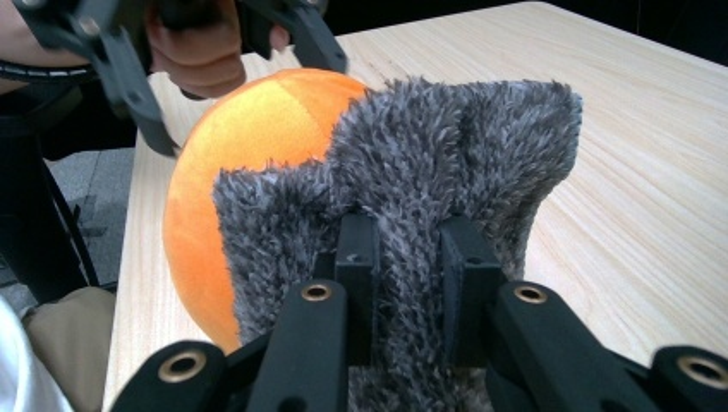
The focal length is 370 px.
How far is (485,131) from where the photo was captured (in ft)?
0.29

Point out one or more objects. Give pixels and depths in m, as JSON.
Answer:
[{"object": "grey furry cloth", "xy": [430, 172], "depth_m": 0.087}]

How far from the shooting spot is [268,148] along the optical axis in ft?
0.38

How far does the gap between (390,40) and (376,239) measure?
18.78 inches

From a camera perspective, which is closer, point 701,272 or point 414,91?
point 414,91

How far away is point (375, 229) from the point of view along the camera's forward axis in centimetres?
8.9

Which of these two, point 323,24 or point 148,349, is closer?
point 323,24

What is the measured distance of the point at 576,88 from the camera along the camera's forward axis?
38.3cm

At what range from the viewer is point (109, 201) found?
133.1 centimetres

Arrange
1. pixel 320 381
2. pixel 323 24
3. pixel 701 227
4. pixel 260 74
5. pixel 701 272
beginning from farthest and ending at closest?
1. pixel 260 74
2. pixel 701 227
3. pixel 701 272
4. pixel 323 24
5. pixel 320 381

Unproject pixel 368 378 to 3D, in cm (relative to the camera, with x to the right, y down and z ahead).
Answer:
(0.1, 4.2, 9.2)

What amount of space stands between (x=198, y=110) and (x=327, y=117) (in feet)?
1.06

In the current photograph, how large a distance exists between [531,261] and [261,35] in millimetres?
197

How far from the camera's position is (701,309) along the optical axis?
0.20 metres

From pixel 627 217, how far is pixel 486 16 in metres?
0.42

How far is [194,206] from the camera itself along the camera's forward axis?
0.397ft

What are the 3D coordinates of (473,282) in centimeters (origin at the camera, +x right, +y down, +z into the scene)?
(2.2, 1.5, 7.5)

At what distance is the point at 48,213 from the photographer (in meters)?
0.41
